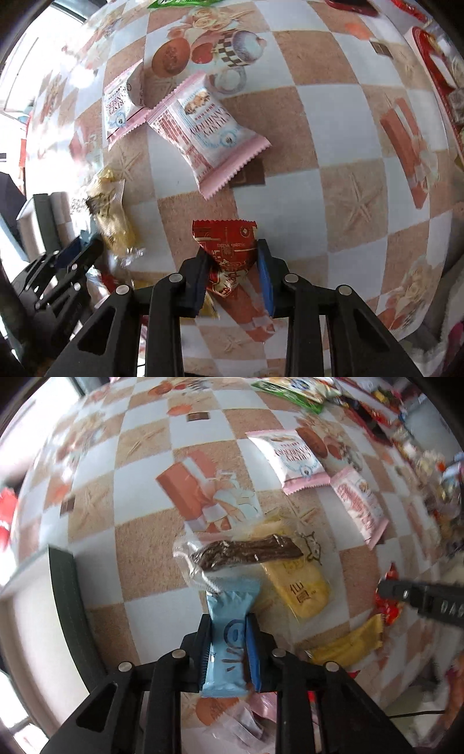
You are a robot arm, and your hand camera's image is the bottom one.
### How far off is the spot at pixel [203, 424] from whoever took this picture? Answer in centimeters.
15.1cm

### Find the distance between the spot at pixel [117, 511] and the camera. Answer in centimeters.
13.7cm

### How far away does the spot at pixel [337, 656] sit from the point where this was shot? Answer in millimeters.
131mm

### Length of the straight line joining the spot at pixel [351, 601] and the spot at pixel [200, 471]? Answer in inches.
7.7in

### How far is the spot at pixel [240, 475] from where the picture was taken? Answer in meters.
0.149m

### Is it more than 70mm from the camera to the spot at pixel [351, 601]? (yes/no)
Yes

